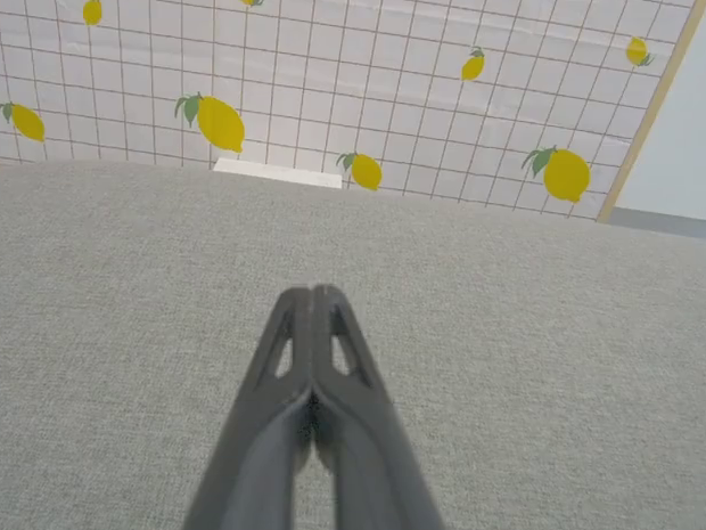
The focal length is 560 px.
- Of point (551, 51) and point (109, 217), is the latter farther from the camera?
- no
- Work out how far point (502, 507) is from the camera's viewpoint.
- 22.6cm, roughly.
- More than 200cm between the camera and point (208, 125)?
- no
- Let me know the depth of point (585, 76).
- I'd say 88.5cm.
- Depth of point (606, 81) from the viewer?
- About 88.7cm from the camera.
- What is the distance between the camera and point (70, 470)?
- It's about 20.7cm away.
